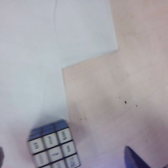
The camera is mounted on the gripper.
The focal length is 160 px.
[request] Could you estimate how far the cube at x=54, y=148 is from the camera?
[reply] 0.209 metres.
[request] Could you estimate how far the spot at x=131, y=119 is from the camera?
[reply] 0.303 metres.
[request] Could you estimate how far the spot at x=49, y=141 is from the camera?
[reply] 0.207 metres.
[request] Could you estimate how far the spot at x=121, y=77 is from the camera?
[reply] 0.296 metres.
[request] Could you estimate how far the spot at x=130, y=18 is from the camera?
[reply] 0.296 metres.
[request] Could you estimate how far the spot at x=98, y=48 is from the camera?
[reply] 0.281 metres.
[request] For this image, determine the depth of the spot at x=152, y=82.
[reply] 0.314 metres.
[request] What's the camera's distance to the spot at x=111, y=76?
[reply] 0.291 metres.
